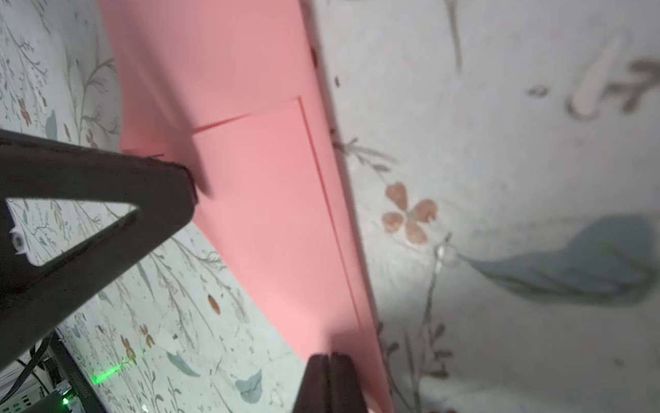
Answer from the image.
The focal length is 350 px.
- the paper at pixel [247, 198] camera depth: 10.1 cm.
- the spot at pixel [534, 388] depth (from camera): 6.7 cm.
- the spot at pixel [346, 267]–the paper at pixel [247, 198] distance: 3.6 cm.
- camera depth of the spot at pixel [259, 311]: 11.9 cm.
- distance from the spot at pixel [259, 311] to the spot at pixel [430, 208]: 7.4 cm.
- nearer item, the spot at pixel [430, 208] vs the spot at pixel [161, 45]: The spot at pixel [430, 208].
- greater camera distance (the spot at pixel [177, 325], the spot at pixel [346, 267]): The spot at pixel [177, 325].
- the spot at pixel [58, 406] camera depth: 33.9 cm.
